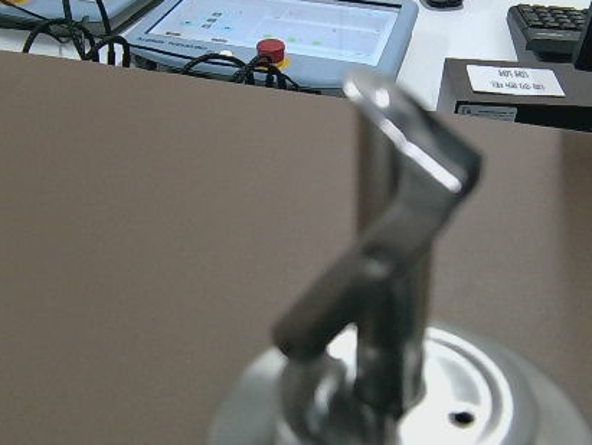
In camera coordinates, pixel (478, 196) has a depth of 403 millimetres.
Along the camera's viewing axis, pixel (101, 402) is 291 millimetres out.
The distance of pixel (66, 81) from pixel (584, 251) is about 377 millimetres.
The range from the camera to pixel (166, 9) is 783 millimetres.
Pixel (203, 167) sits 421 millimetres from the camera.
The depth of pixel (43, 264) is 353 millimetres.
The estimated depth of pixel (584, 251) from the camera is 367 millimetres.
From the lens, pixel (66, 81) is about 500 millimetres away.
